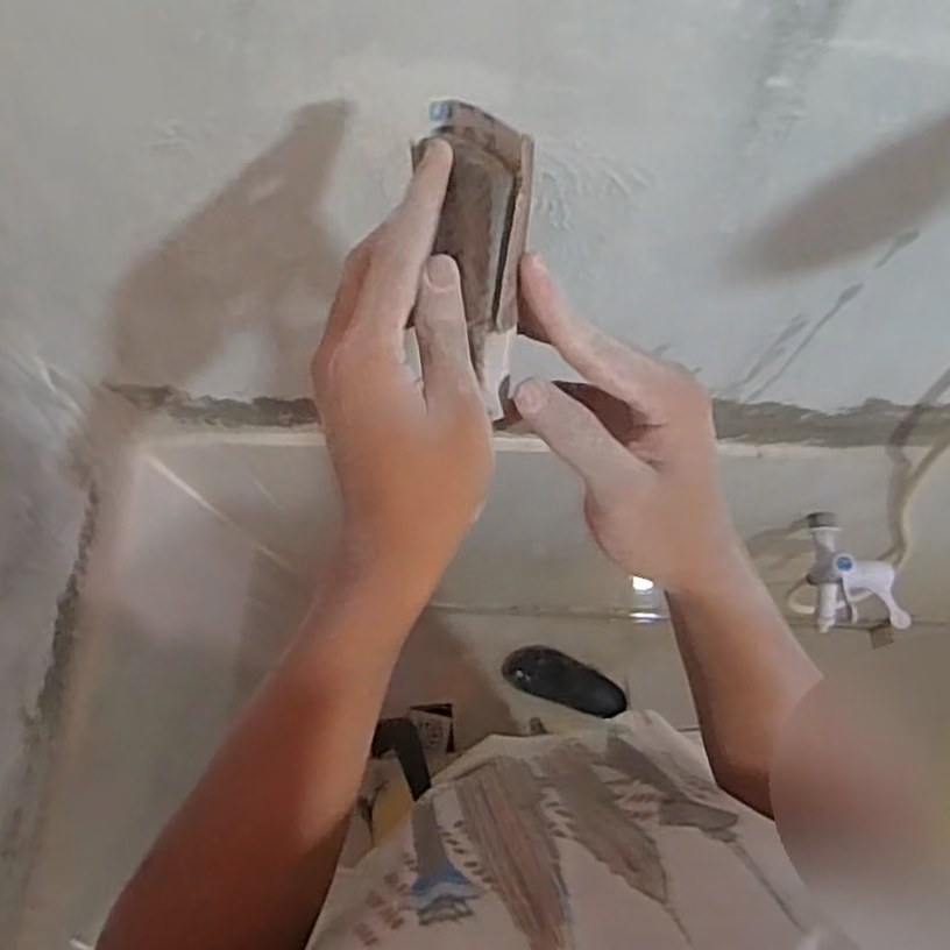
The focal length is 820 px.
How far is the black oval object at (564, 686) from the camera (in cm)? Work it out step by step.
Edges: (503, 660), (628, 703)
Actual size ~ 29.5 cm
Apparent size = sqrt((628 - 503)**2 + (703 - 660)**2) = 132 px
Distance = focal length * actual size / apparent size = 820 * 29.5 / 132 = 183.3 cm
